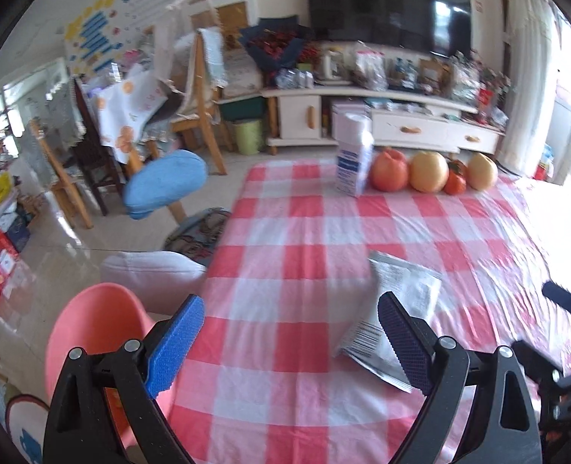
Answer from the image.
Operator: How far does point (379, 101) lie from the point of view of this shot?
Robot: 119.5 centimeters.
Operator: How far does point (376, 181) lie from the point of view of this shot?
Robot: 37.6 centimeters.
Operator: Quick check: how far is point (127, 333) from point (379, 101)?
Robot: 157.1 centimeters.
